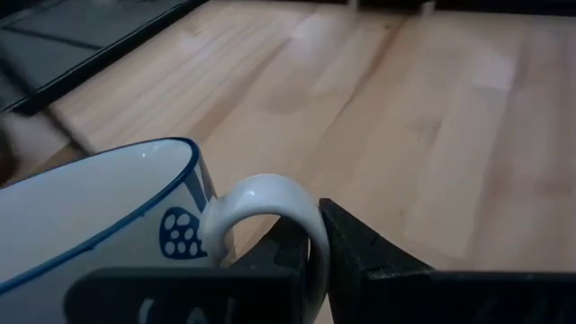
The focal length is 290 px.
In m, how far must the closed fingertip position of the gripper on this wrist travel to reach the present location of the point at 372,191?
0.14

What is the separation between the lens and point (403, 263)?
0.06 m

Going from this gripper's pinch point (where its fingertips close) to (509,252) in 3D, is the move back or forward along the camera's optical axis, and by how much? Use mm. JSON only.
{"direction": "forward", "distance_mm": 77}

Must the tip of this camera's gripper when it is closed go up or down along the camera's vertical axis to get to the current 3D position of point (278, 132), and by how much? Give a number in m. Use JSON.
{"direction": "up", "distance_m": 0.051}

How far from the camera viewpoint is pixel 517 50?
0.33 meters

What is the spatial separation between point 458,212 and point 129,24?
594 millimetres

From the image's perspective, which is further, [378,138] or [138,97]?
[138,97]

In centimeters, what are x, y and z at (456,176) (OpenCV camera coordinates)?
(13.2, 1.0, 22.9)

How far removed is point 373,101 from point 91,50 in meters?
0.45

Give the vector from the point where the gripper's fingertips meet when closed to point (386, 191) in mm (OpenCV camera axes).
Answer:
(66, 2, 121)

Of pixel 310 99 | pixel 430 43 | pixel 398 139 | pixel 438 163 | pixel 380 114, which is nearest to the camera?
pixel 438 163

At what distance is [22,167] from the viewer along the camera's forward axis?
24.5 centimetres

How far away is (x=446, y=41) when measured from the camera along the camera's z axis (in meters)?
0.36

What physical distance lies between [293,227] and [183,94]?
0.34 meters

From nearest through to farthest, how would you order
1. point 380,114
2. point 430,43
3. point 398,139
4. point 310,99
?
point 398,139, point 380,114, point 310,99, point 430,43

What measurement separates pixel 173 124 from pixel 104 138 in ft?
0.27

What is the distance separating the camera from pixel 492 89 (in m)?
0.29

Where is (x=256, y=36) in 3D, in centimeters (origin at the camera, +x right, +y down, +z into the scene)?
(-5.1, -19.9, 45.0)

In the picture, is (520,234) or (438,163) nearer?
(520,234)

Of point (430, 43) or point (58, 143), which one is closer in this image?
point (58, 143)

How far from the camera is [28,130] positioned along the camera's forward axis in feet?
0.91

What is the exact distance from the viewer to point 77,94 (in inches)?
16.10

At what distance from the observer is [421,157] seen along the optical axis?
0.812 feet

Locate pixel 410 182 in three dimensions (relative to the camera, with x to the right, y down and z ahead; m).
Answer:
(0.097, 0.014, 0.233)

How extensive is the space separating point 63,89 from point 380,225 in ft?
1.52

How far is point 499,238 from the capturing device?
193mm

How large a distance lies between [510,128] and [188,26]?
0.51m
